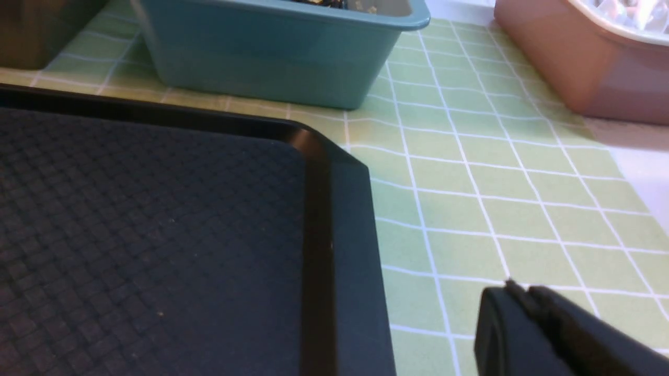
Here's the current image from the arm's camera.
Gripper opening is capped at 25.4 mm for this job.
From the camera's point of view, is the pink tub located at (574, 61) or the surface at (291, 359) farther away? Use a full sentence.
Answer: Of the surface at (291, 359) and the pink tub located at (574, 61), the one farther from the camera is the pink tub located at (574, 61).
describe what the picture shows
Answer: A wrist-camera view of a pale green surface with white grid lines, with a large black textured tray at left, bins along the top edge and a dark gripper tip at the bottom right.
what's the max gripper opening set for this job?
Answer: 25.4 mm
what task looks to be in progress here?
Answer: Possibly a pick-and-place or sorting job with the bins and tray, but nothing is visibly being held.
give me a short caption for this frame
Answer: Black tray and bins on a green grid surface
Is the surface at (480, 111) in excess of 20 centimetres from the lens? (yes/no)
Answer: yes
